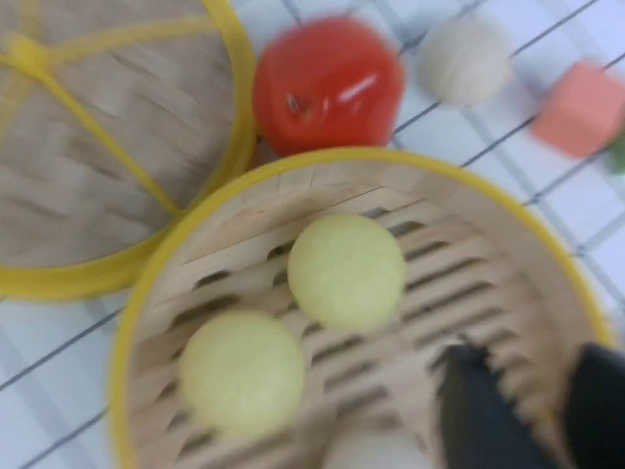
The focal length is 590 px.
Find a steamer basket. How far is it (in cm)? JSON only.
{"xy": [499, 292], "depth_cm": 30.8}
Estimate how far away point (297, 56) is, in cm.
28.4
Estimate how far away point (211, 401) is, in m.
0.254
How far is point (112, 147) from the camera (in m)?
0.303
